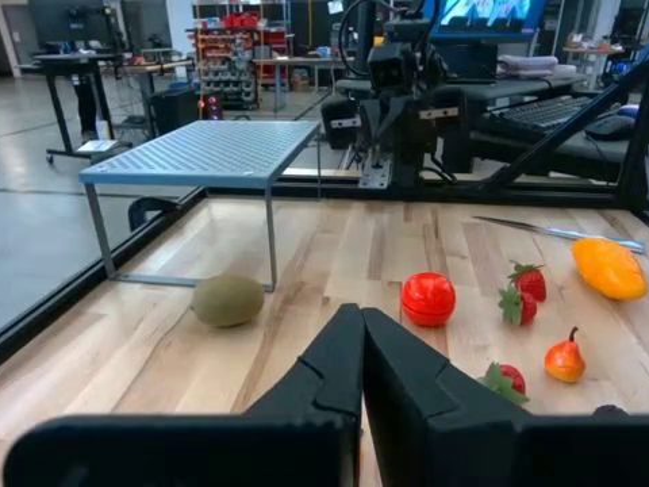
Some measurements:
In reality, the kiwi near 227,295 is 6 centimeters wide.
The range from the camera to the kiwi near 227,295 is 39 centimeters.
